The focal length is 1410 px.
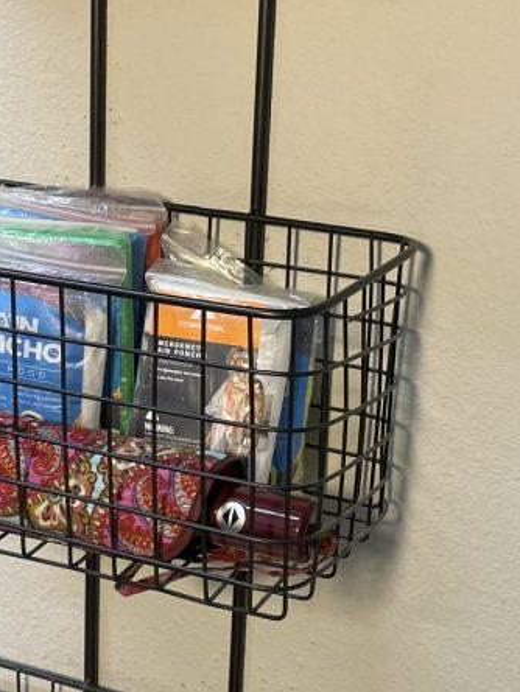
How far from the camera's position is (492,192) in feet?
3.03

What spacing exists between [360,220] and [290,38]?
13 cm

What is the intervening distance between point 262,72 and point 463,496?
325mm

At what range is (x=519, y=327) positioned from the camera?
936mm

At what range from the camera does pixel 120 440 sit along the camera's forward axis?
2.87 ft

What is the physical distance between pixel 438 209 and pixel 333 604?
0.31 meters

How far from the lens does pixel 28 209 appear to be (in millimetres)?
954

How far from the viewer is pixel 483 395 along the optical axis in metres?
0.96

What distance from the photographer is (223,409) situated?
2.81 feet

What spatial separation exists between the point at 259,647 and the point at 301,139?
1.31ft

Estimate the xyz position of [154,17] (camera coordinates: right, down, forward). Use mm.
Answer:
(-75, -234, 998)

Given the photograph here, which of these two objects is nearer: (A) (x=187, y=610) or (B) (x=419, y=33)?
(B) (x=419, y=33)

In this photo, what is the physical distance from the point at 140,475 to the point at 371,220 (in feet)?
0.81

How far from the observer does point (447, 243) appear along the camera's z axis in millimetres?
944

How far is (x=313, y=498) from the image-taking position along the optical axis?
96cm

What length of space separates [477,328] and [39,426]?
30 centimetres

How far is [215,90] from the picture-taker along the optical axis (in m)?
0.99

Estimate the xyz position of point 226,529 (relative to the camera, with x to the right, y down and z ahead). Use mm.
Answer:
(-20, 112, 860)

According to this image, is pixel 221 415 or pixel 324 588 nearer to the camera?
pixel 221 415

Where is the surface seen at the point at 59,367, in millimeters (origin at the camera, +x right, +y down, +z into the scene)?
(-128, 14, 898)
